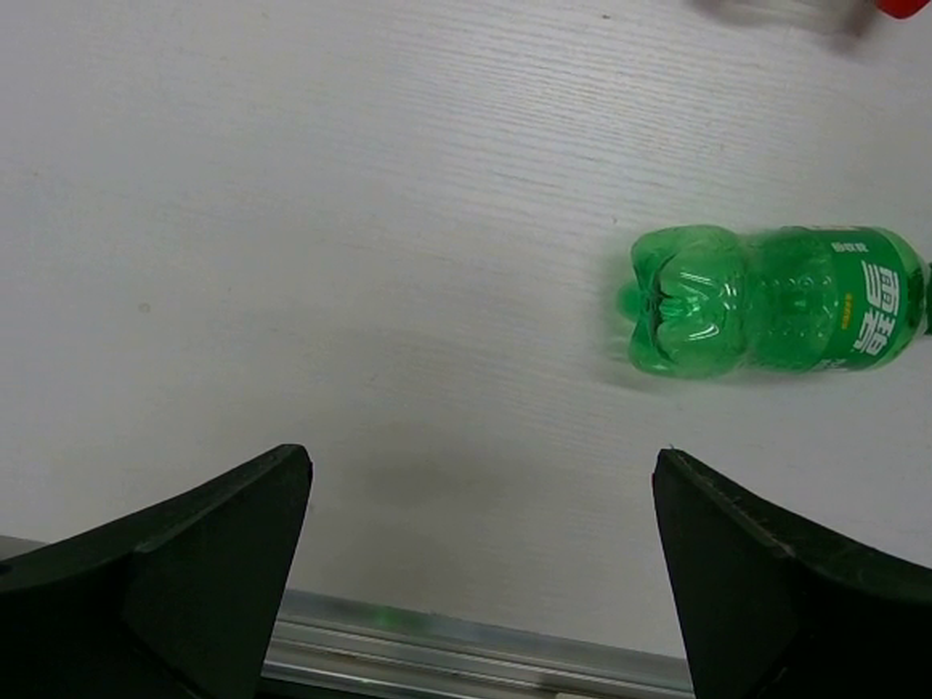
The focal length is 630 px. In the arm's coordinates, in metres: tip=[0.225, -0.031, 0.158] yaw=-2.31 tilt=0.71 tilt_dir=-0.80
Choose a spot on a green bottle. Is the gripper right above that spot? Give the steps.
Green bottle: pixel (793, 297)
Spot straight below the gripper: (475, 371)
Gap right in the image: about 0.118 m
Gap up in the image: about 0.036 m
Image right, in the arm's axes = (cos(yaw), sin(yaw)) = (cos(-2.31), sin(-2.31)) = (-0.674, -0.739)
Image up, in the arm's axes = (-sin(yaw), cos(yaw)) = (0.739, -0.674)
Move = gap right * image right + gap up * image up = 0.118 * (-0.674, -0.739) + 0.036 * (0.739, -0.674) = (-0.053, -0.111) m
Target = tip + move = (0.225, -0.031) + (-0.053, -0.111) = (0.172, -0.142) m
Distance to move = sqrt((-0.053)^2 + (-0.111)^2) = 0.123 m
Lined up (within 0.02 m)? 0.123 >= 0.02, so no
